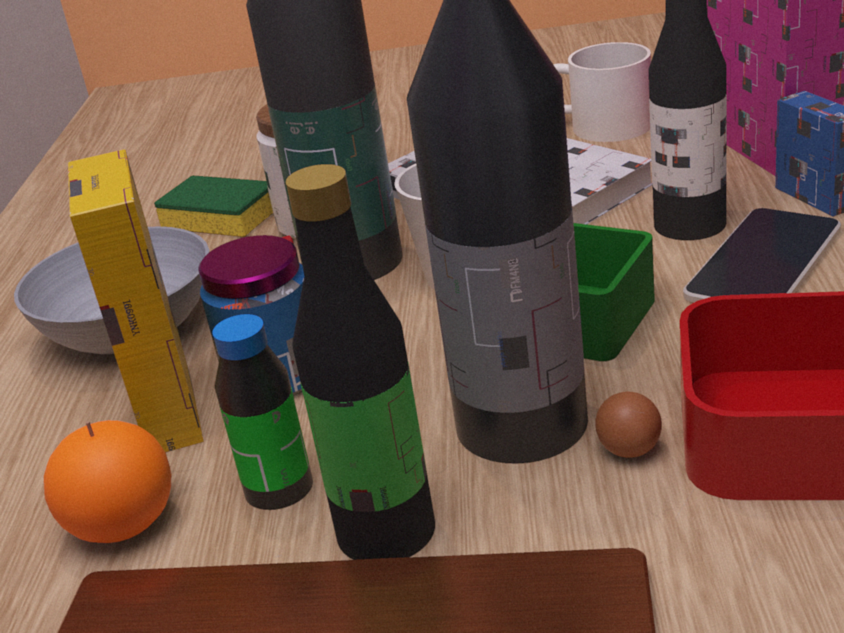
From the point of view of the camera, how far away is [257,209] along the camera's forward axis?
106.9 centimetres

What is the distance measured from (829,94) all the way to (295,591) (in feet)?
2.124

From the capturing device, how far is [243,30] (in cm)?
148.8

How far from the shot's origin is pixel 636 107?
112.0 centimetres

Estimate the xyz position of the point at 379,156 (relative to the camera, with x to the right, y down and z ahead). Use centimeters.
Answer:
(-3.4, -12.9, 91.5)

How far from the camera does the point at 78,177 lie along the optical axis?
733 mm

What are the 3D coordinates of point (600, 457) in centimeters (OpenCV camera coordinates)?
(11.2, 8.8, 70.9)

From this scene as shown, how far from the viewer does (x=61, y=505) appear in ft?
2.190

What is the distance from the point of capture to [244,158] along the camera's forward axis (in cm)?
123.0

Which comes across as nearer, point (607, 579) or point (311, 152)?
point (607, 579)

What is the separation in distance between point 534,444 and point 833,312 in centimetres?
21.2

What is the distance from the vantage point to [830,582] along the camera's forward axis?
0.594 m

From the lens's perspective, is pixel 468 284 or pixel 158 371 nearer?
pixel 468 284

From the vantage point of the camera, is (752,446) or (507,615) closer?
(507,615)

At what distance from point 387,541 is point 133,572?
0.494ft

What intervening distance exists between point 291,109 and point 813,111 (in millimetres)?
422

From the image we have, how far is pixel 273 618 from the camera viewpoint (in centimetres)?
61.0
